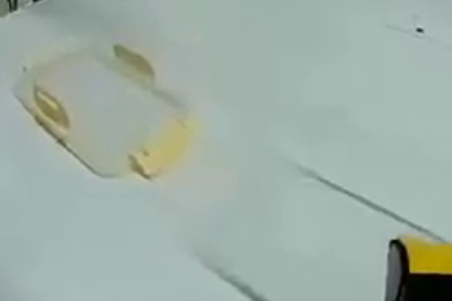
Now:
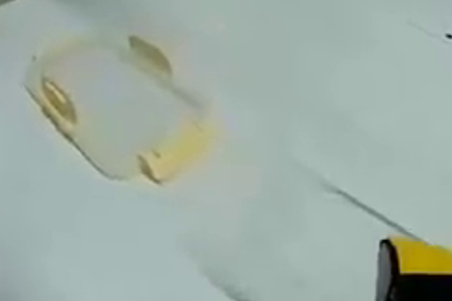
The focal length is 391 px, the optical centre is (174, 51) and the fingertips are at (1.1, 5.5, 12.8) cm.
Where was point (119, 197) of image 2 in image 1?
[111, 194]
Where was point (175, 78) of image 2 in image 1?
[158, 82]
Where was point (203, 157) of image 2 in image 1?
[190, 153]
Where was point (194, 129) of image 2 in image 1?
[180, 127]
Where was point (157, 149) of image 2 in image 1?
[145, 148]
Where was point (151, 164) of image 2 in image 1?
[141, 162]
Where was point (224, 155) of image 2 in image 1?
[209, 150]
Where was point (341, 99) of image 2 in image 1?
[320, 95]
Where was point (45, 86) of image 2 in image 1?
[37, 95]
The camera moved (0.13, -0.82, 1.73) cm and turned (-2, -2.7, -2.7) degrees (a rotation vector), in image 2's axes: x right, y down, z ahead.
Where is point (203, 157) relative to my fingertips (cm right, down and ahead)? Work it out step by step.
Match in image 1: (190, 153)
Lens distortion: small
Without the rotation = (190, 153) rotated by (2, 2.7, 2.7) degrees = (204, 140)
Parallax in y = 140 − 157 = -17 px
Pixels from centre = 140 − 51 = 89 px
Depth = (focal length × move down − pixels from centre × move ahead) / parallax = (391 × (-0.82) − 89 × 1.73) / (-17) = (-320.62 − 153.97) / (-17) = -474.59 / (-17) = 27.9 cm
Right of the camera = (x − centre x) × depth / focal length = (203 − 174) × 27.9 / 391 = 2.1 cm
Down from the camera = (y − centre y) × depth / focal length = (157 − 51) × 27.9 / 391 = 7.6 cm
From the fingertips = (right, down, depth) − fingertips = (2.1, 7.6, 27.9) − (1.1, 5.5, 12.8) = (1.0, 2.1, 15.1) cm
Would closing now pinch that exact spot? no
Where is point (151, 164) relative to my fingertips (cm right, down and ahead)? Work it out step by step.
Match in image 1: (141, 162)
Lens distortion: small
Without the rotation = (141, 162) rotated by (2, 2.7, 2.7) degrees = (155, 146)
Parallax in y = 146 − 164 = -18 px
Pixels from centre = 146 − 51 = 95 px
Depth = (focal length × move down − pixels from centre × move ahead) / parallax = (391 × (-0.82) − 95 × 1.73) / (-18) = (-320.62 − 164.35) / (-18) = -484.97 / (-18) = 26.9 cm
Right of the camera ≈ -1.6 cm
Down from the camera ≈ 8.0 cm
From the fingertips = (right, down, depth) − fingertips = (-1.6, 8.0, 26.9) − (1.1, 5.5, 12.8) = (-2.7, 2.5, 14.1) cm
Would closing now pinch that exact spot? no
